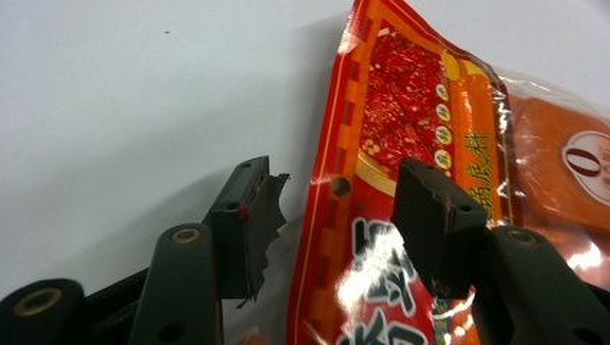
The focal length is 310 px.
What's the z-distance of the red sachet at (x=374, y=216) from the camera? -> 4.7 inches
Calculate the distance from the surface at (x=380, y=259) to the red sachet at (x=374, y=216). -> 0.6 inches
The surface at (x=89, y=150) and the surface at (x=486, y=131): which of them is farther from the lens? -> the surface at (x=486, y=131)
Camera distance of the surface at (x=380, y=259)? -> 4.5 inches
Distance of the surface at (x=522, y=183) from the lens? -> 5.3 inches
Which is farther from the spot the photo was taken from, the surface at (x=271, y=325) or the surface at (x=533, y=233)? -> the surface at (x=271, y=325)
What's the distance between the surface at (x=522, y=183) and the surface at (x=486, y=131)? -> 1.1 inches
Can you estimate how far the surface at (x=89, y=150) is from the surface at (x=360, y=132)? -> 4.1 inches
